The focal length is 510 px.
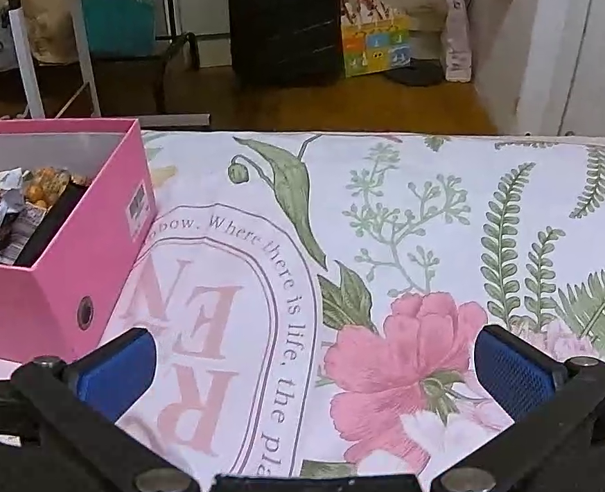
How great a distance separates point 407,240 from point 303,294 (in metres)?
0.115

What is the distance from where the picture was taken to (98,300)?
387 mm

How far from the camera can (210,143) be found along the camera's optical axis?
61.3 cm

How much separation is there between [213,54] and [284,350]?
1.635 metres

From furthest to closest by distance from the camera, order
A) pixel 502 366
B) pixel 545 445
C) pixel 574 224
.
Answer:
pixel 574 224 → pixel 502 366 → pixel 545 445

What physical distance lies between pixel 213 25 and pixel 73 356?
161.6 centimetres

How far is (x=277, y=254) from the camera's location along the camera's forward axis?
45.9 centimetres

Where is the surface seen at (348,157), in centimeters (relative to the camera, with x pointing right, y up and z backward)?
(5.2, 10.1, -58.7)

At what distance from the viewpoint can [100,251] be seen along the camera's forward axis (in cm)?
38.6

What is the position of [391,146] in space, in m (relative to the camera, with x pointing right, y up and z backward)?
(0.107, 0.118, -0.606)

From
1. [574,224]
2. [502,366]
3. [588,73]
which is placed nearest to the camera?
[502,366]

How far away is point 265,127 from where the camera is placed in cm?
151.0

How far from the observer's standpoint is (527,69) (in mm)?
1242

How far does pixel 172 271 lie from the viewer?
446 mm

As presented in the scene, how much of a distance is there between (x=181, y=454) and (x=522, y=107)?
4.338ft

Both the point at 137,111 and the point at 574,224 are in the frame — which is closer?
the point at 574,224

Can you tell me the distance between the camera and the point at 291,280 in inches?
17.21

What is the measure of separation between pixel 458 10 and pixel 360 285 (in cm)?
151.9

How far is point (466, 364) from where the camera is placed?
36.1 centimetres

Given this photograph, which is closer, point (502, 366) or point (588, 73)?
point (502, 366)

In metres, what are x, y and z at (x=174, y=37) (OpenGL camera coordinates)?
(-0.422, 0.680, -1.570)

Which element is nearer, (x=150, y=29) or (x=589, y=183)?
(x=589, y=183)

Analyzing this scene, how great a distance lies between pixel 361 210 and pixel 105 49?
1.301 m
